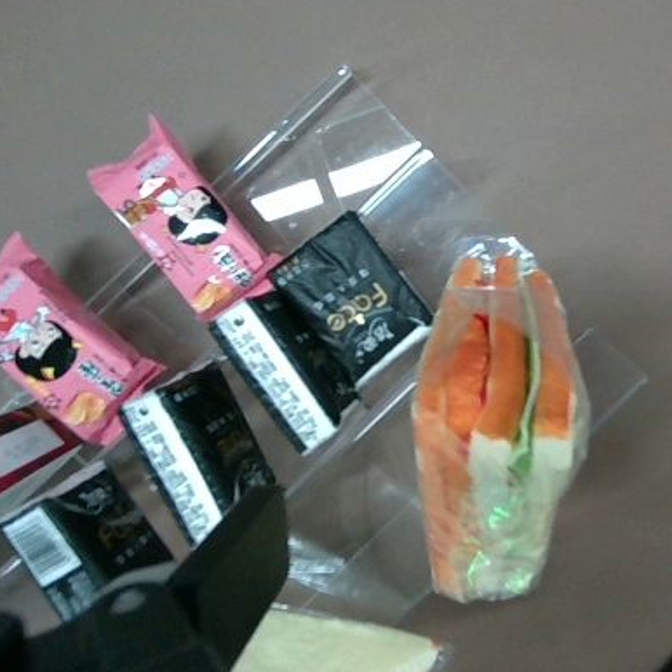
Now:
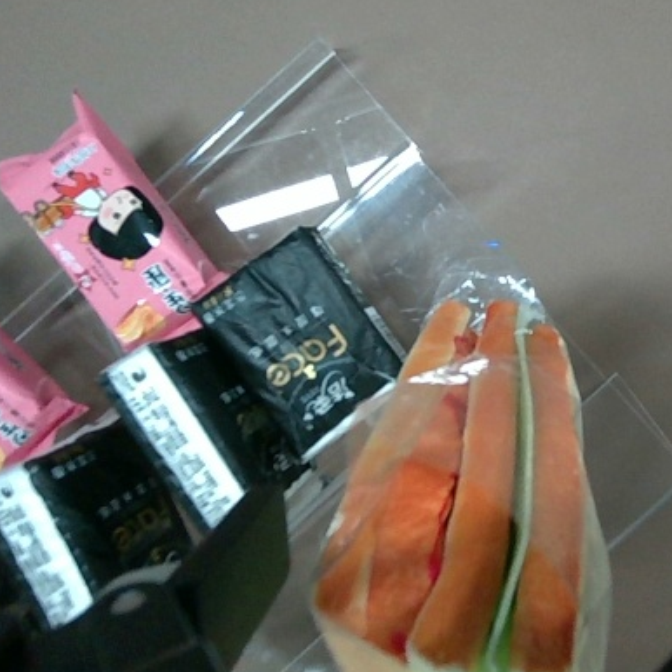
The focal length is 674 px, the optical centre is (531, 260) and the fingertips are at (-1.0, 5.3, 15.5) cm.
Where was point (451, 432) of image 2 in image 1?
[481, 333]
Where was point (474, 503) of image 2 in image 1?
[502, 367]
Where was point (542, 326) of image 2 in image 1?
[536, 271]
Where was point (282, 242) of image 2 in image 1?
[335, 223]
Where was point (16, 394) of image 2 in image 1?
[113, 355]
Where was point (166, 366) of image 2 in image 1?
[258, 314]
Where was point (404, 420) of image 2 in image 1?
[449, 326]
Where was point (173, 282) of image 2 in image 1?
[237, 262]
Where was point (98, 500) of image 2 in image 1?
[205, 420]
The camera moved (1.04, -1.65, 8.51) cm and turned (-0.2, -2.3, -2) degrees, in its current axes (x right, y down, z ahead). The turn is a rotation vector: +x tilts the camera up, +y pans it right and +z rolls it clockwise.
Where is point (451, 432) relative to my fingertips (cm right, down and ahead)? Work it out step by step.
In image 1: (481, 333)
Lens distortion: small
Without the rotation = (481, 333) rotated by (0.2, 2.3, 2) degrees = (506, 329)
Disparity in y = 329 − 432 = -103 px
Pixels from centre = 329 − 260 = 69 px
Depth = (focal length × move down − pixels from centre × move ahead) / disparity = (674 × (-1.65) − 69 × 8.51) / (-103) = (-1112.1 − 587.19) / (-103) = -1699.29 / (-103) = 16.5 cm
Right of the camera = (x − centre x) × depth / focal length = (451 − 531) × 16.5 / 674 = -2.0 cm
Down from the camera = (y − centre y) × depth / focal length = (432 − 260) × 16.5 / 674 = 4.2 cm
From the fingertips = (right, down, depth) − fingertips = (-2.0, 4.2, 16.5) − (-1.0, 5.3, 15.5) = (-1.0, -1.1, 1.0) cm
Between the fingers? maybe
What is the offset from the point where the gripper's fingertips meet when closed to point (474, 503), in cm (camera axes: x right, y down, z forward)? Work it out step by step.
In image 1: (502, 367)
Lens distortion: small
Without the rotation = (502, 367) rotated by (0.2, 2.3, 2) degrees = (525, 364)
Disparity in y = 364 − 503 = -139 px
Pixels from centre = 364 − 260 = 104 px
Depth = (focal length × move down − pixels from centre × move ahead) / disparity = (674 × (-1.65) − 104 × 8.51) / (-139) = (-1112.1 − 885.04) / (-139) = -1997.14 / (-139) = 14.4 cm
Right of the camera = (x − centre x) × depth / focal length = (474 − 531) × 14.4 / 674 = -1.2 cm
Down from the camera = (y − centre y) × depth / focal length = (503 − 260) × 14.4 / 674 = 5.2 cm
From the fingertips = (right, down, depth) − fingertips = (-1.2, 5.2, 14.4) − (-1.0, 5.3, 15.5) = (-0.2, -0.1, -1.1) cm
Between the fingers? yes
